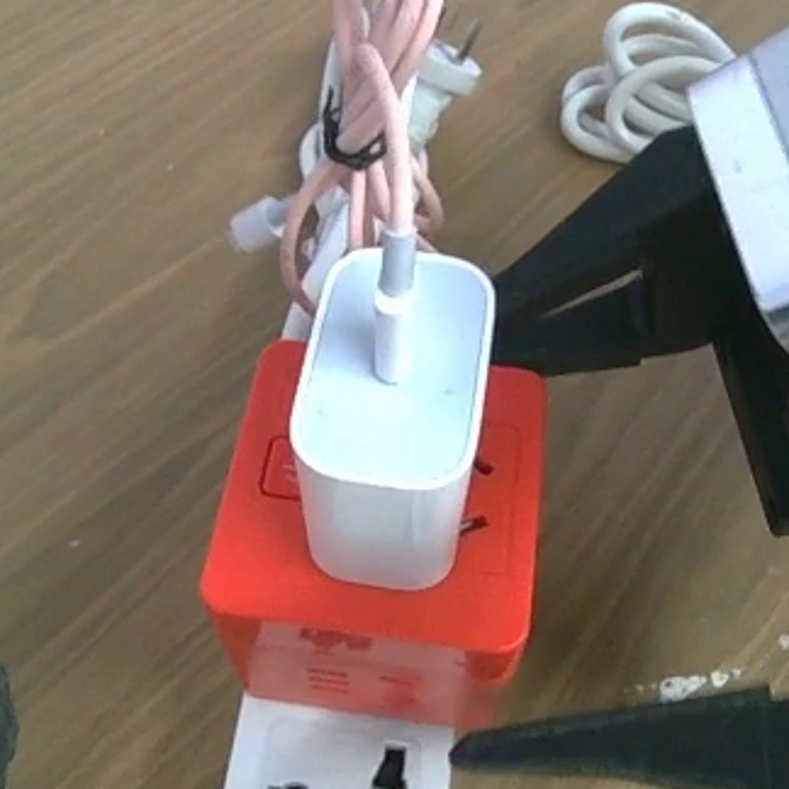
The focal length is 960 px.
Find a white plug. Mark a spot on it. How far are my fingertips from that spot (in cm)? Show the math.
Where the fingertips would meet: at (413, 730), depth ≈ 9.5 cm
White plug: at (385, 449), depth ≈ 13.8 cm
Forward = object depth − fingertip depth = 13.8 − 9.5 = 4.3 cm
Right of the fingertips ≈ -0.4 cm
Down from the fingertips ≈ -2.5 cm
Total distance = √(forward² + right² + down²) = √(4.3² + (-0.4)² + (-2.5)²) = 5.0 cm
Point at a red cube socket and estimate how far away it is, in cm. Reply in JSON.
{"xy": [427, 656], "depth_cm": 17.2}
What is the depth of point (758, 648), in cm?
26.3
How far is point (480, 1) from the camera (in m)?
0.402
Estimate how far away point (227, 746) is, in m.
0.238
